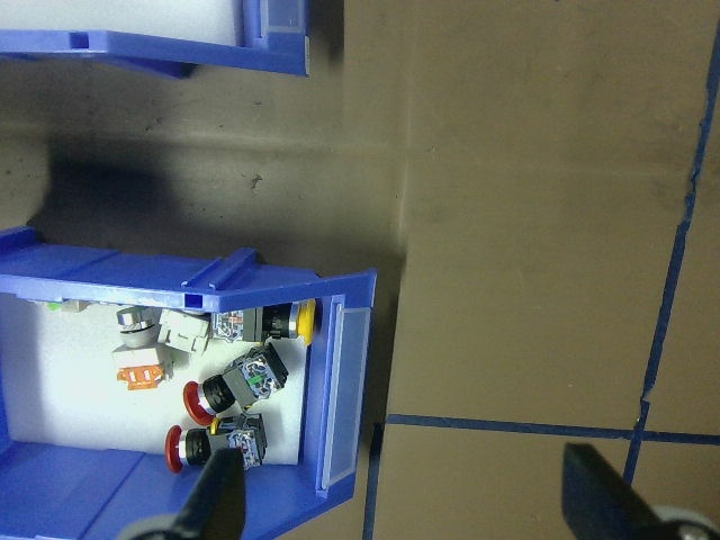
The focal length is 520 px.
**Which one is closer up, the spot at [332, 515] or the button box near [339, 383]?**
The button box near [339, 383].

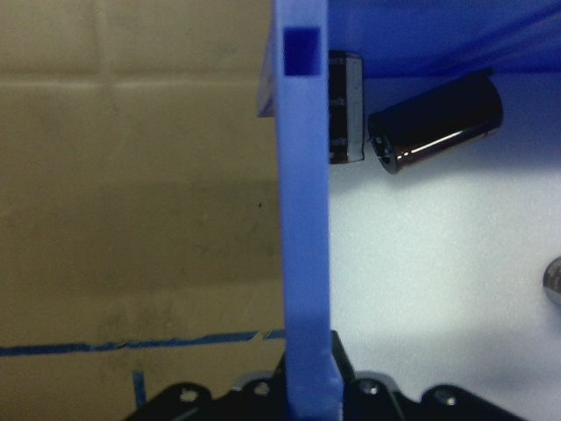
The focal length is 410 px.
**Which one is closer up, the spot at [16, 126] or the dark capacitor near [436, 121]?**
The dark capacitor near [436, 121].

